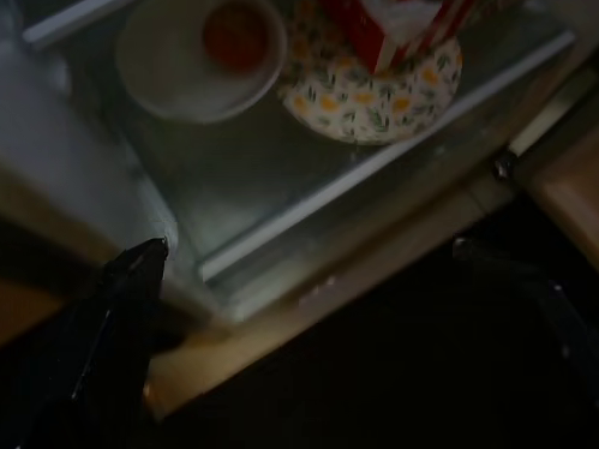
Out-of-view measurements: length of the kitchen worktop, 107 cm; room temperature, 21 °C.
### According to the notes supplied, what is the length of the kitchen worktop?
107 cm

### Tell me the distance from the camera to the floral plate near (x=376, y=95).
18.2 in

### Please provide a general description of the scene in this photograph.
The photograph shows a dimly lit shelf holding some dishes, viewed at a tilt. A pale bowl with a reddish item inside stands near a plate decorated with a printed pattern, on which a red and white object rests. Dark gripper fingers are visible towards the lower left and right, and much of the lower area is in deep shadow.

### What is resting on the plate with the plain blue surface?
The plate is not plain blue; it is whitish with a pattern of orange and yellow shapes and green leaves, and a red and white object rests on it.

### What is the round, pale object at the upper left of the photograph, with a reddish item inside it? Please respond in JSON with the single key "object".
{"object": "bowl"}

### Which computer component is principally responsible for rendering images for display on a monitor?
The graphics processing unit (GPU)

